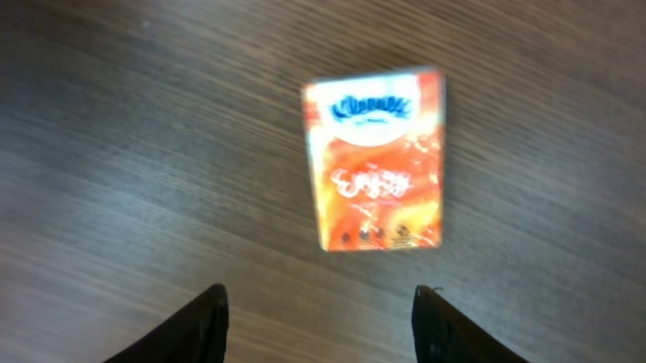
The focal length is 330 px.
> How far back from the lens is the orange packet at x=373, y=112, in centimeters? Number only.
12.4
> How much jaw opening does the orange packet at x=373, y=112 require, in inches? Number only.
2.1
